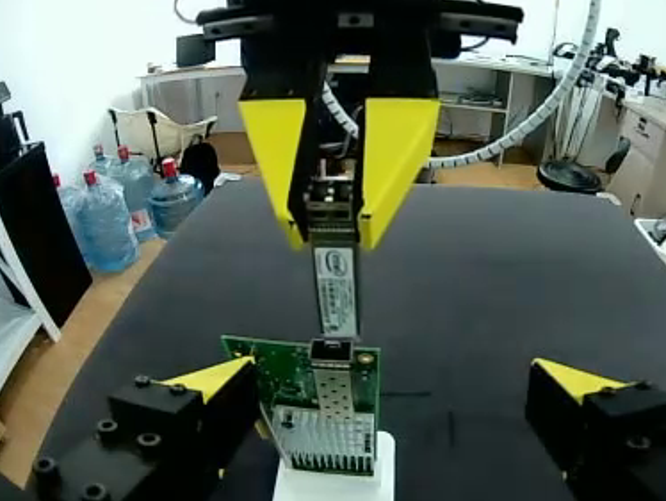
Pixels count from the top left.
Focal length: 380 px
[request] Say how far the surface at (424,475) is from the network port at (333,361).
[reply] 6.2 in
[request] Find how much deeper the network port at (333,361) is than the surface at (218,393) in this image.
[reply] 2.3 in
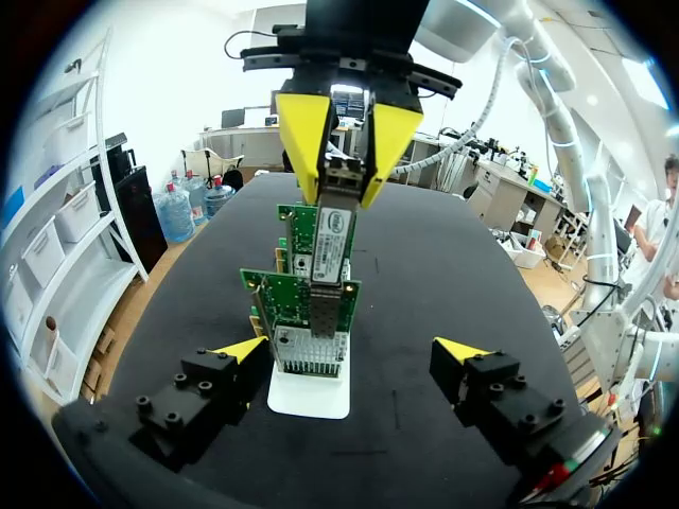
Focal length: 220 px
[request] Say how far the module at (334,223) is from the surface at (234,195).
[reply] 21.2 in
[request] Find how much deeper the surface at (353,371) is than the surface at (385,428) in this image.
[reply] 1.9 in
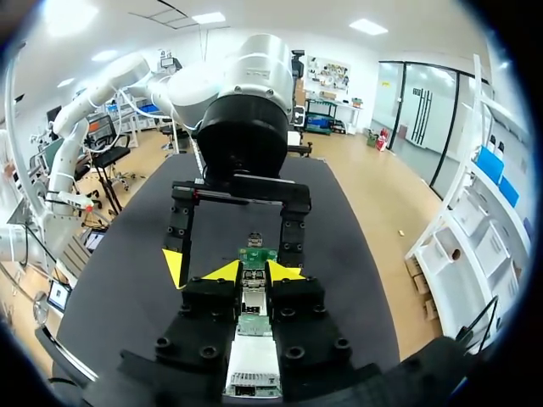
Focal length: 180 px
[request] Say how far the module at (251,284) is from the surface at (330,97).
[reply] 170.9 in
[request] Find how much deeper the surface at (389,175) is than the surface at (133,253) in this image.
[reply] 77.2 in
